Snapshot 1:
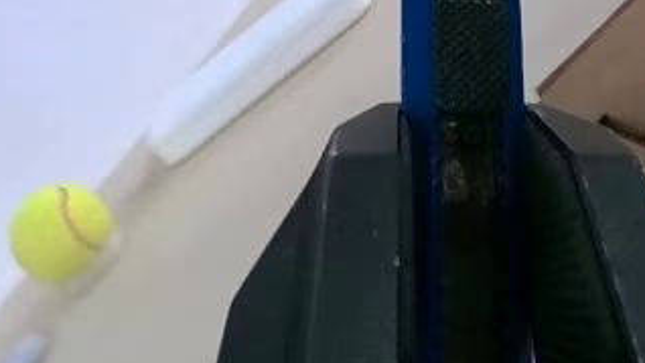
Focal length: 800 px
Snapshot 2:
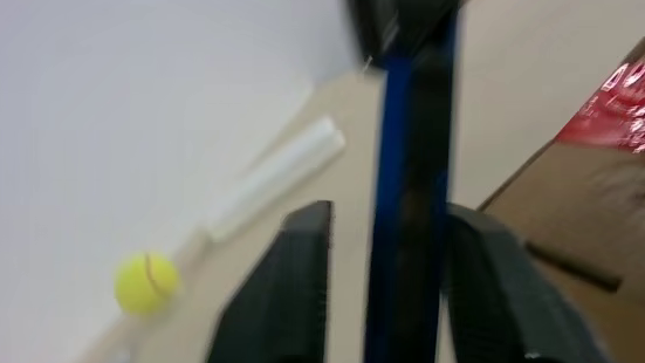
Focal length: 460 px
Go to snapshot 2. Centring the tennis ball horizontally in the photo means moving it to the right.
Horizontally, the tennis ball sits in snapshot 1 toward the left.
